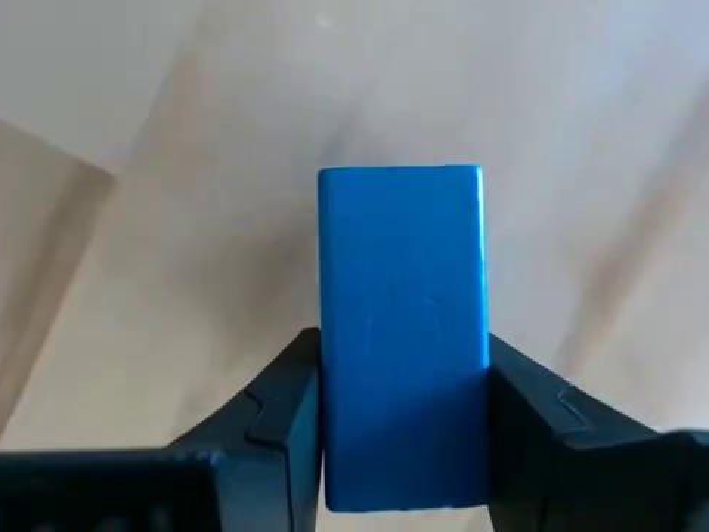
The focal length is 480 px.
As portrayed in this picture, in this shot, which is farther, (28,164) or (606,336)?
(606,336)

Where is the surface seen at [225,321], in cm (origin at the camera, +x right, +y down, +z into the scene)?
(-3.3, 1.4, 12.3)

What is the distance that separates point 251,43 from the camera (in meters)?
0.114

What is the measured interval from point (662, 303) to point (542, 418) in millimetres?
94

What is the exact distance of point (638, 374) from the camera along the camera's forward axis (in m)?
0.139

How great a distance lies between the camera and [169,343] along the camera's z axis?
4.81 inches

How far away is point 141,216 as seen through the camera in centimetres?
11.7

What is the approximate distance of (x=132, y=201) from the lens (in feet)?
0.382

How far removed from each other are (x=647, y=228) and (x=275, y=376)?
111 mm

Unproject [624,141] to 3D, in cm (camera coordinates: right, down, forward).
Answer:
(7.2, -3.3, 12.8)

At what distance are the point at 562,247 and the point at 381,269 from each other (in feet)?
0.229

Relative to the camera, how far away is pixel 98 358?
12.1 cm

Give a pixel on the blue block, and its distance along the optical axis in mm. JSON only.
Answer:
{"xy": [401, 333], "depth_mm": 83}

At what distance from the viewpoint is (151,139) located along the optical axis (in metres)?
0.115

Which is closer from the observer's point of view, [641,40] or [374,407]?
[374,407]

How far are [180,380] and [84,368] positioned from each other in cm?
2.4

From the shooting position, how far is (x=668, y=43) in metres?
0.125

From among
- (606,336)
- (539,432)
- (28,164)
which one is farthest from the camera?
(606,336)
